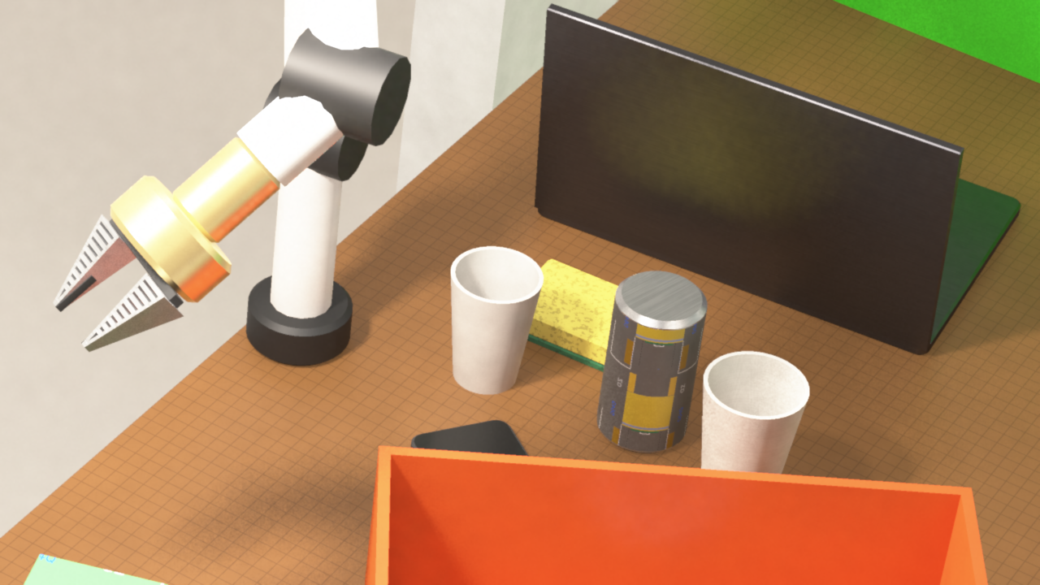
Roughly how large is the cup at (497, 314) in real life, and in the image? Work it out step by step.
Real size ≈ 10.7 cm
Edge pixels: (497, 247), (497, 393)
Apparent size = 393 - 247 = 146 px
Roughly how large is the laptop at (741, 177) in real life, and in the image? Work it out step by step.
Real size ≈ 37.3 cm
Edge pixels: (541, 104), (983, 267)
Apparent size = √((983 - 541)² + (267 - 104)²) = 471 px
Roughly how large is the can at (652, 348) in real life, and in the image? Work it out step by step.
Real size ≈ 13.4 cm
Edge pixels: (635, 452), (666, 272)
Apparent size = √((666 - 635)² + (452 - 272)²) = 183 px
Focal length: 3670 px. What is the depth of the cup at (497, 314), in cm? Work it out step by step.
Depth = focal length · real size / apparent size = 3670 · 10.7 / 146 = 269.0 cm
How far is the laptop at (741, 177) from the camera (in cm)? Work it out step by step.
Depth = focal length · real size / apparent size = 3670 · 37.3 / 471 = 290.6 cm
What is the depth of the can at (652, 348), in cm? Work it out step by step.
Depth = focal length · real size / apparent size = 3670 · 13.4 / 183 = 268.7 cm
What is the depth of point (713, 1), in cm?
313.7
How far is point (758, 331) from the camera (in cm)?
277.8
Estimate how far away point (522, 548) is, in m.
2.487
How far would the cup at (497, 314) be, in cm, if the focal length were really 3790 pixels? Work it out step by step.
Depth = focal length · real size / apparent size = 3790 · 10.7 / 146 = 277.8 cm
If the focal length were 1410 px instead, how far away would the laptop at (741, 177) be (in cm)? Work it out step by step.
Depth = focal length · real size / apparent size = 1410 · 37.3 / 471 = 111.7 cm
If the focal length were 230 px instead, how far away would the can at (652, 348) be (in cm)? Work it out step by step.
Depth = focal length · real size / apparent size = 230 · 13.4 / 183 = 16.8 cm
